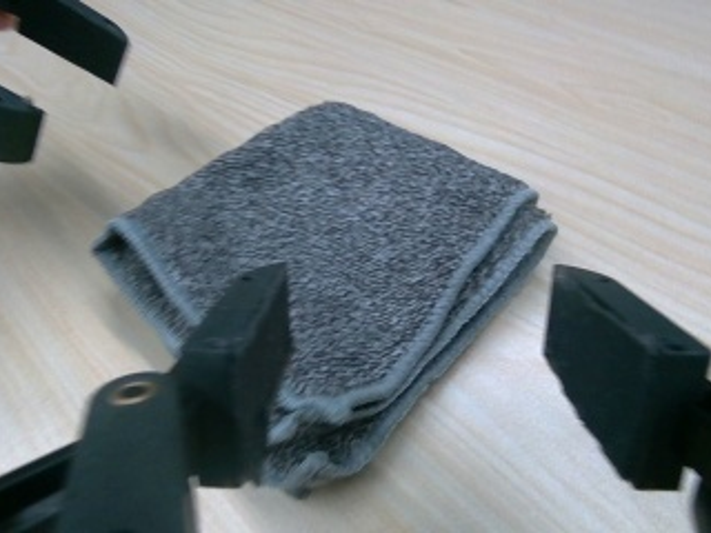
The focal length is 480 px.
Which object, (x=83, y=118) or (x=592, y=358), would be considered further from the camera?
(x=83, y=118)

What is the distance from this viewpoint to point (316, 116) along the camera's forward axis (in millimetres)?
231

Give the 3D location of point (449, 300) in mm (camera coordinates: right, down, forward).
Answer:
(33, 12, 165)

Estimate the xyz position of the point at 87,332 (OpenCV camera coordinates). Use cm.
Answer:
(-11.3, 2.8, 20.8)

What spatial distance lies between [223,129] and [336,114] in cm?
9.1

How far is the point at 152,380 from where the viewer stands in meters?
0.07

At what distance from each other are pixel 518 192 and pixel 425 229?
1.51 inches

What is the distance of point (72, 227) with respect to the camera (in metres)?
0.25

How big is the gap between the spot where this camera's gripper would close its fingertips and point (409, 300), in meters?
0.06

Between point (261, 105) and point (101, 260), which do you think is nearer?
point (101, 260)

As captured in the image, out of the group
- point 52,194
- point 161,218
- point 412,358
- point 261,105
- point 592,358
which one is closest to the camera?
point 592,358

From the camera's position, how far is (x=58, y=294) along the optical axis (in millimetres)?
224

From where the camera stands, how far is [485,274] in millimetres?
172

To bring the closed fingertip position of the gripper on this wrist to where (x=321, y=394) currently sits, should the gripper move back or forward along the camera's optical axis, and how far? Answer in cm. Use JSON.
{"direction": "forward", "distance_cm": 4.2}

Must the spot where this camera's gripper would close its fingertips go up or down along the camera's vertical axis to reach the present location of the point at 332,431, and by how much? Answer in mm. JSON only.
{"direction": "down", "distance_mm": 46}

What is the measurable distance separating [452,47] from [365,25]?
0.236 ft

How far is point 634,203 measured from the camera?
219mm

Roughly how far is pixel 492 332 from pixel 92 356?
0.529ft

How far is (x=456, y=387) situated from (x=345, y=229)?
7.4cm

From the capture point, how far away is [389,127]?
22.1 cm

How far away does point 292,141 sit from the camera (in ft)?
0.73

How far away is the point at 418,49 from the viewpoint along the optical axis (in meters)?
0.32

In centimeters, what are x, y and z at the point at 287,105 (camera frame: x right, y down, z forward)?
(-4.1, -9.9, 29.8)

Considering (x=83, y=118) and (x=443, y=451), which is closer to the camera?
(x=443, y=451)

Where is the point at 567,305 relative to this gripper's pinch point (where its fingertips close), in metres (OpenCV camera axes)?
(0.027, 0.001, -0.022)

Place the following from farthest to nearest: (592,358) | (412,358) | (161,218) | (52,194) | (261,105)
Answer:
(261,105) > (52,194) > (161,218) > (412,358) > (592,358)

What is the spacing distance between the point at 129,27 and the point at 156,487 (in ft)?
1.43
